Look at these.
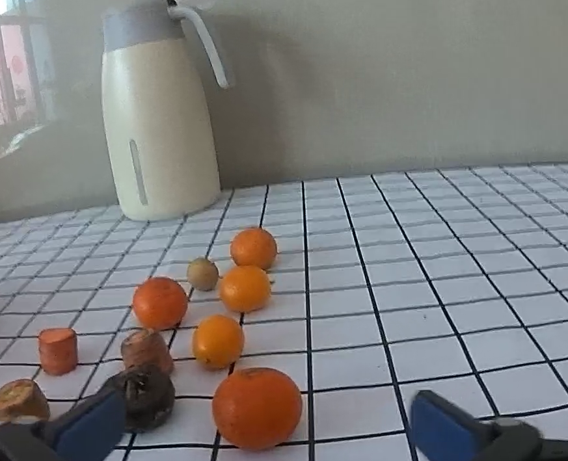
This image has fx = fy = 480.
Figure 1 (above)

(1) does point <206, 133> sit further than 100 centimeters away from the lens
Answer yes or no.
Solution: no
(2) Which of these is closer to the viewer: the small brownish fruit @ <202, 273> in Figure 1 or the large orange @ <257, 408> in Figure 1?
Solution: The large orange, by the look of it.
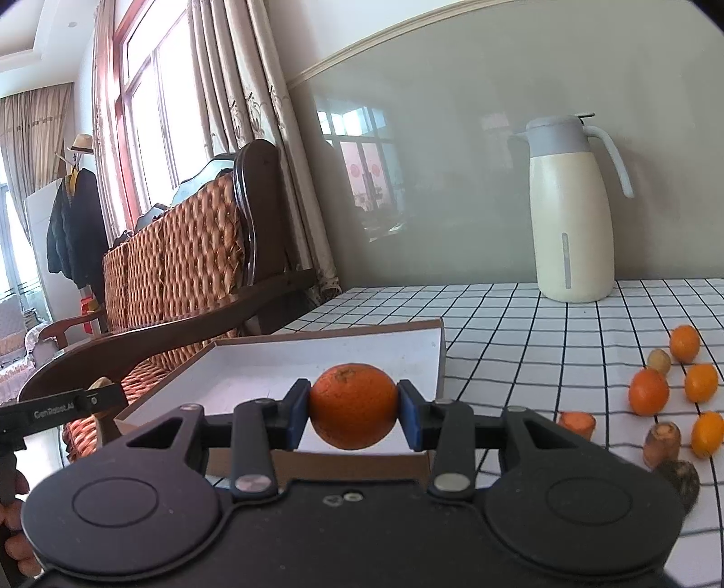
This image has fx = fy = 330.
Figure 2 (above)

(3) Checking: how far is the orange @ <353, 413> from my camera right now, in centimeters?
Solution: 11.0 centimeters or so.
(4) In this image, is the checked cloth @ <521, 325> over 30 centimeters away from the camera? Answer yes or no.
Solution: yes
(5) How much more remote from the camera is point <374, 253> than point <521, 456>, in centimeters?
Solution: About 70.6 centimeters further away.
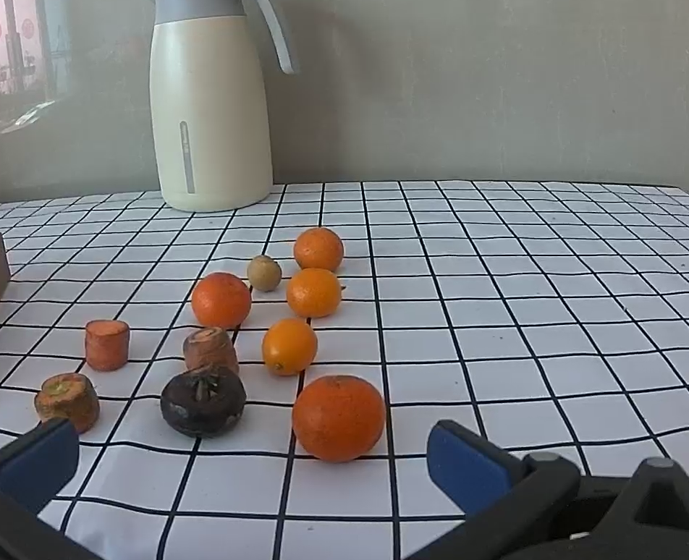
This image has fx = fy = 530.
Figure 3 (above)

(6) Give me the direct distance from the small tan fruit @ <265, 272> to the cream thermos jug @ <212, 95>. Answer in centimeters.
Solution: I get 24.8 centimeters.
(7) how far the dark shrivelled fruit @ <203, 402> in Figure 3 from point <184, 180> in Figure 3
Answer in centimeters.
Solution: About 37.4 centimeters.
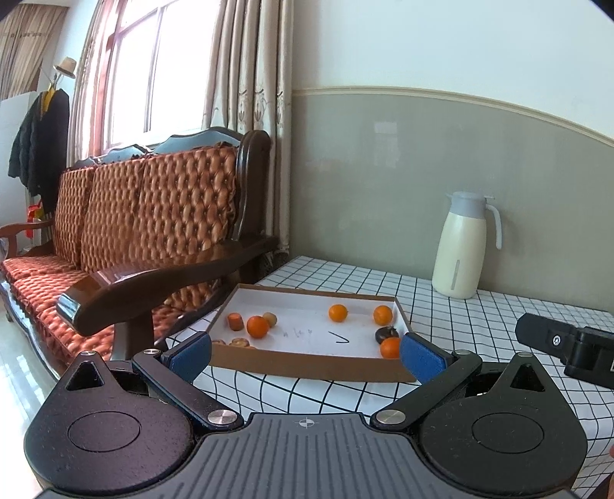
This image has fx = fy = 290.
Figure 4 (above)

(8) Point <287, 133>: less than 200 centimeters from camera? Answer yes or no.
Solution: yes
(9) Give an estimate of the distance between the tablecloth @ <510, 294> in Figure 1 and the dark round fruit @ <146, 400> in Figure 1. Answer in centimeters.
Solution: They're about 25.9 centimeters apart.
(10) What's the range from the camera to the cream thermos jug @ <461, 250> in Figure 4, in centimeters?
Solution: Depth: 64.8 centimeters.
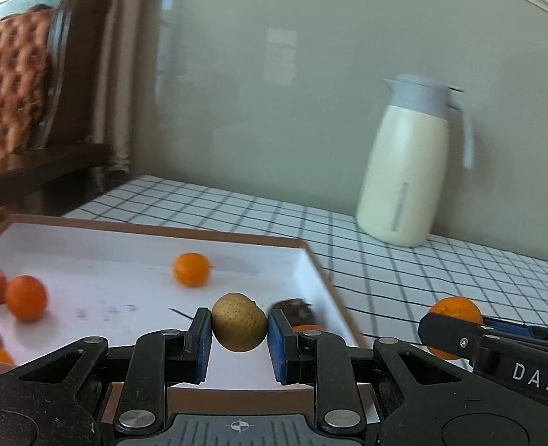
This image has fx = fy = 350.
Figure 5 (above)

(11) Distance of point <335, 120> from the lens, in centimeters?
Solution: 63.7 centimeters, roughly.
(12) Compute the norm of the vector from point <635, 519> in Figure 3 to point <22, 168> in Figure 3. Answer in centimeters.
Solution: About 84.0 centimeters apart.
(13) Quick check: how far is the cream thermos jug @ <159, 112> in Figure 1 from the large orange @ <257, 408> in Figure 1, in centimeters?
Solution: Roughly 42.0 centimeters.
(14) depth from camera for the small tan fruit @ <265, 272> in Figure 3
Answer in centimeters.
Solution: It's 39.5 centimeters away.
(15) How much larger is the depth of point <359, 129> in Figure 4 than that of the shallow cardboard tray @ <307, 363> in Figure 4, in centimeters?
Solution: 41.0 centimeters behind.
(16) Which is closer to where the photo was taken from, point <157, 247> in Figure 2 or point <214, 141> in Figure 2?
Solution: Point <214, 141> in Figure 2.
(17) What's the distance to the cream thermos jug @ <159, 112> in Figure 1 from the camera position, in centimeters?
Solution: It's about 54.2 centimeters away.
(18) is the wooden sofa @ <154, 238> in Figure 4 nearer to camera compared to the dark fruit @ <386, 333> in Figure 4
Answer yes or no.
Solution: no
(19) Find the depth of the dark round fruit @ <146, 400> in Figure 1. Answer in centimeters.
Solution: 23.1 centimeters or so.
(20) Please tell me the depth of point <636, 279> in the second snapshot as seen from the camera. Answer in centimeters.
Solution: 44.6 centimeters from the camera.
